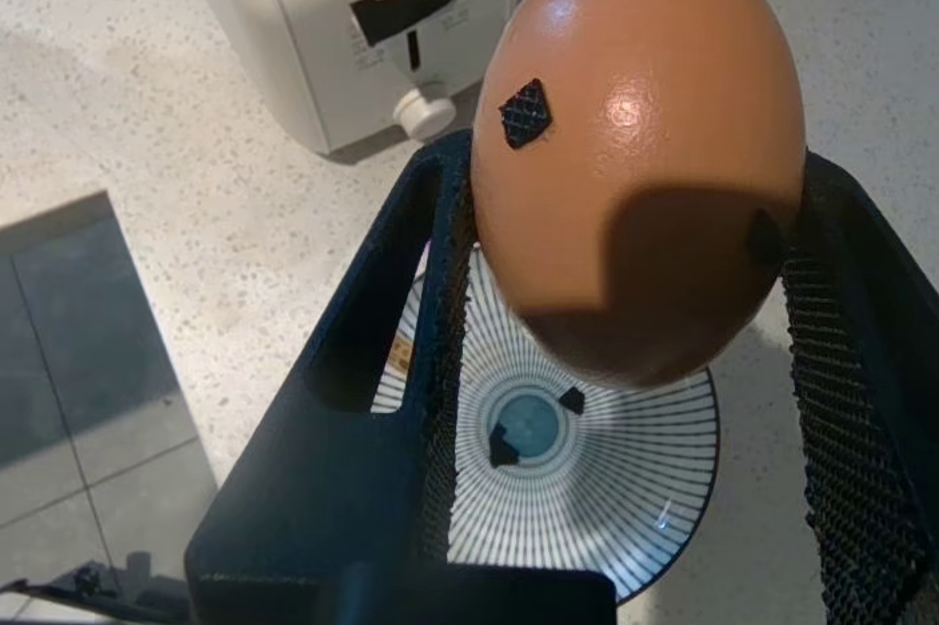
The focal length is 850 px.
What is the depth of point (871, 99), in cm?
51.6
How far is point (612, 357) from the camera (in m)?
0.107
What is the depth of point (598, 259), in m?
0.097
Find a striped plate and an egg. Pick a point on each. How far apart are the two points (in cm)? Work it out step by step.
Striped plate: at (556, 491), depth ≈ 42.0 cm
Egg: at (636, 61), depth ≈ 9.4 cm
Difference across the image ≈ 15.5 cm
Depth difference = 42.0 − 9.4 = 32.6 cm
Distance = √(difference across the image² + depth difference²) = √(15.5² + 32.6²) = 36.1 cm
